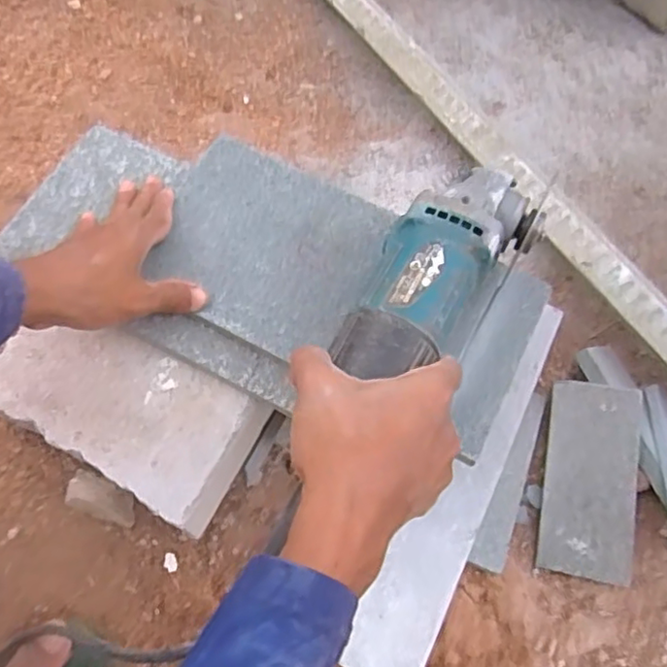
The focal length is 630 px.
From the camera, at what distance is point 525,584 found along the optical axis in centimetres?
49.9

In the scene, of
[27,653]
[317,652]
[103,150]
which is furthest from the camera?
[103,150]

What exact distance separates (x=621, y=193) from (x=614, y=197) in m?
0.010

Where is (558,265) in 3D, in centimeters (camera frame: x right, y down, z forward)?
(21.2, -6.5, 59.7)

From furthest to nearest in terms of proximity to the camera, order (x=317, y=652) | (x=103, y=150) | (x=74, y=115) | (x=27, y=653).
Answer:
1. (x=74, y=115)
2. (x=103, y=150)
3. (x=27, y=653)
4. (x=317, y=652)

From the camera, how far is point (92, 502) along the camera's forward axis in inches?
18.30

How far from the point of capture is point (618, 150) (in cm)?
68.7

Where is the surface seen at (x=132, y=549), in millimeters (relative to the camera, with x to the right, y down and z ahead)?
(-155, 165, 482)

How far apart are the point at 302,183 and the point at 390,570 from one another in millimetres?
305

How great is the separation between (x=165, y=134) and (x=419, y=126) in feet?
0.902

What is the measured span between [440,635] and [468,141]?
0.437 m

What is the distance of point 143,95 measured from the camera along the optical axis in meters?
0.682

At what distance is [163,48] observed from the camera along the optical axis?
715 millimetres

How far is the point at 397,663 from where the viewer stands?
0.454 m

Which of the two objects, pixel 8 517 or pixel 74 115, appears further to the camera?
pixel 74 115

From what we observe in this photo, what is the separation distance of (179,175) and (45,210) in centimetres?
11.4

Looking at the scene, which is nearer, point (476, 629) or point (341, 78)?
point (476, 629)

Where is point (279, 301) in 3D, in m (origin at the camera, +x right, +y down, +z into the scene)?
(-0.041, -0.024, 0.464)

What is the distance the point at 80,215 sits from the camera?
50.7cm

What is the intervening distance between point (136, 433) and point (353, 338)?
0.189 meters

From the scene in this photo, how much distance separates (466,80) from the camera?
2.306 feet

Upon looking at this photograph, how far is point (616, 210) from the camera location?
65.3 cm

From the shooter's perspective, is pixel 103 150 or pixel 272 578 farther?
pixel 103 150
